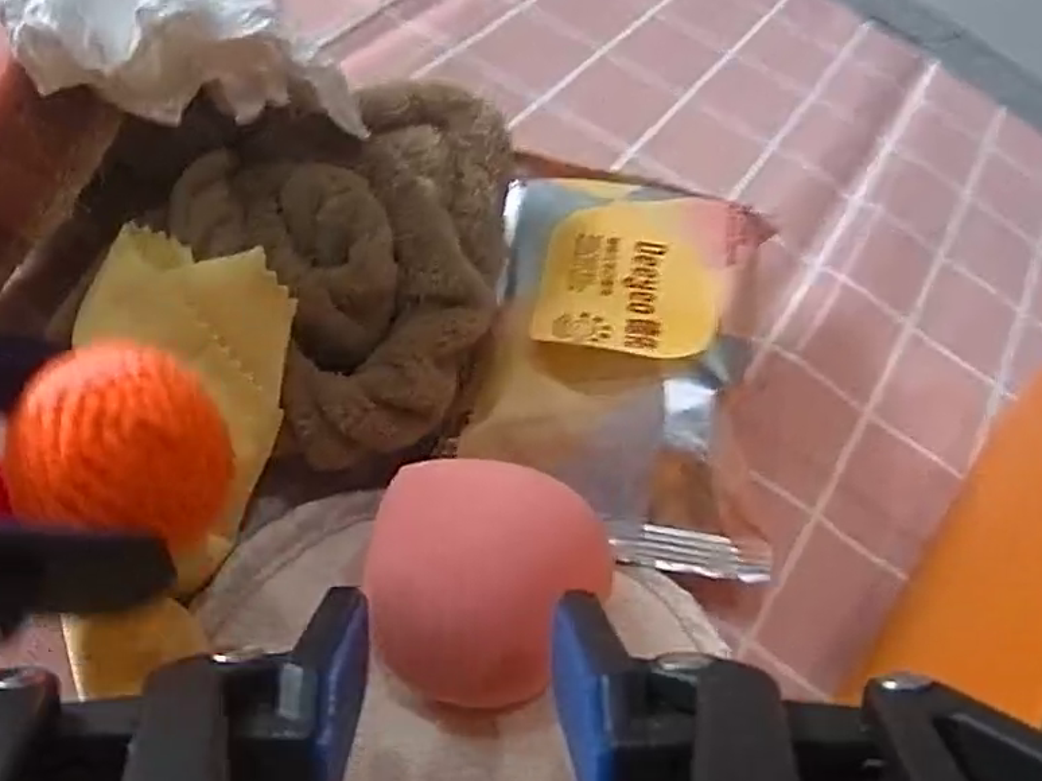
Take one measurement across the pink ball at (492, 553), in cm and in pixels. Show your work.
Real size ≈ 5.0 cm
Opposite edges: (455, 705), (515, 465)
Size in pixels = √((515 - 455)² + (705 - 465)²) = 247 px
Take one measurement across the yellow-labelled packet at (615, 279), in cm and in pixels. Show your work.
Real size ≈ 4.6 cm
Opposite edges: (541, 279), (715, 279)
Size in pixels = 715 - 541 = 174 px
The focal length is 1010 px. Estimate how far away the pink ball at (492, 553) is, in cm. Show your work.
Depth = focal length · real size / size in pixels = 1010 · 5.0 / 247 = 20.4 cm
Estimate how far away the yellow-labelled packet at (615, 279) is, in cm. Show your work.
Depth = focal length · real size / size in pixels = 1010 · 4.6 / 174 = 26.7 cm
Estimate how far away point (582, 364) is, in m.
0.240
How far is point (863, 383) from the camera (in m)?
0.293
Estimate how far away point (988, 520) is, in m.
0.212
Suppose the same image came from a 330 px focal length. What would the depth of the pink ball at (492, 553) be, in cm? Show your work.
Depth = focal length · real size / size in pixels = 330 · 5.0 / 247 = 6.7 cm
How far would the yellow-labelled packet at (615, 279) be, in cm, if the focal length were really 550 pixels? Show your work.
Depth = focal length · real size / size in pixels = 550 · 4.6 / 174 = 14.5 cm
